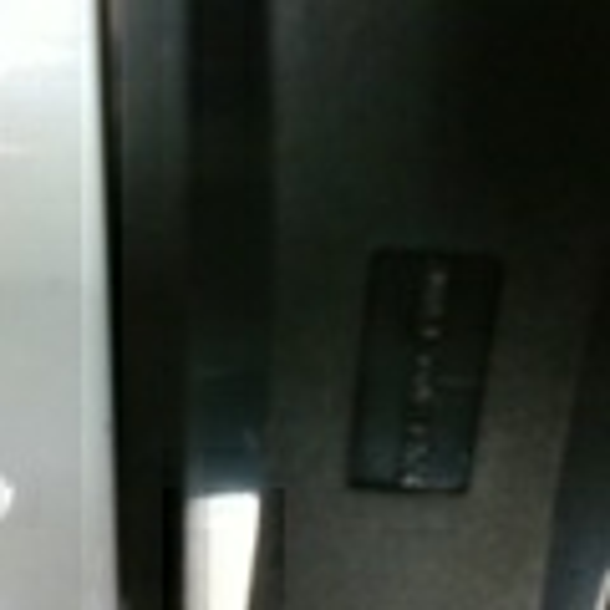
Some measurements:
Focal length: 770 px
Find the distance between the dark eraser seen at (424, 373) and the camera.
2.4 in
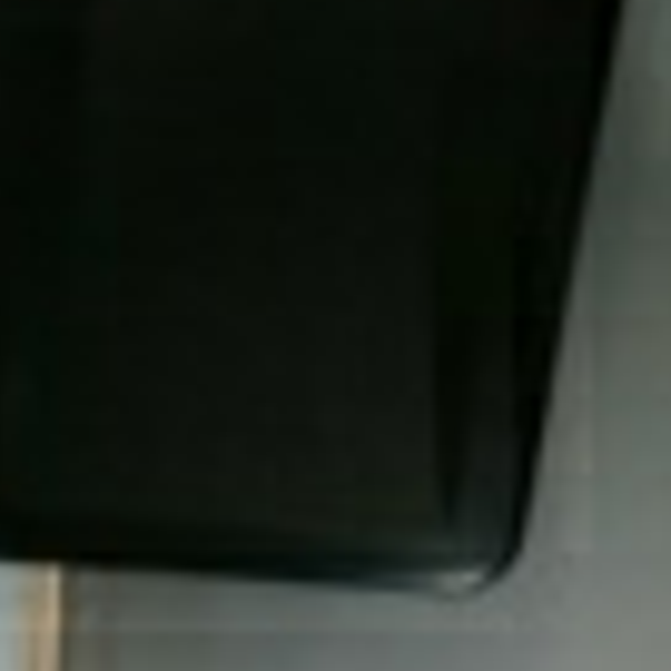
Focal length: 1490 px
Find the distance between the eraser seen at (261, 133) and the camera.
4.1 in
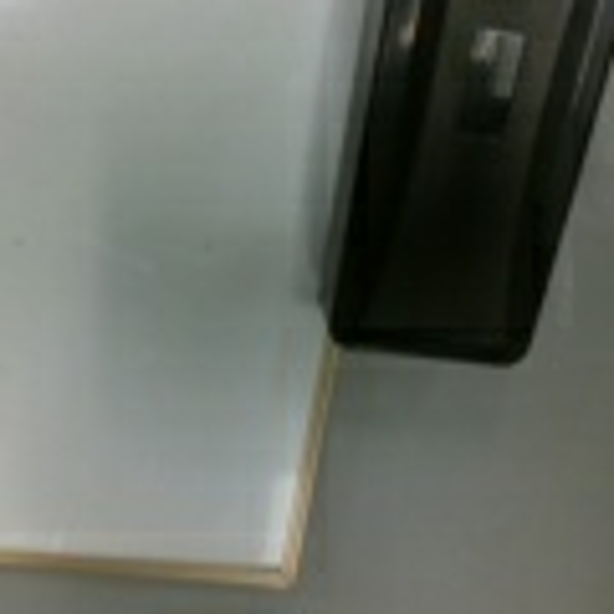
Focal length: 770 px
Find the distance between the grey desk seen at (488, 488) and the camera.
9.7 in
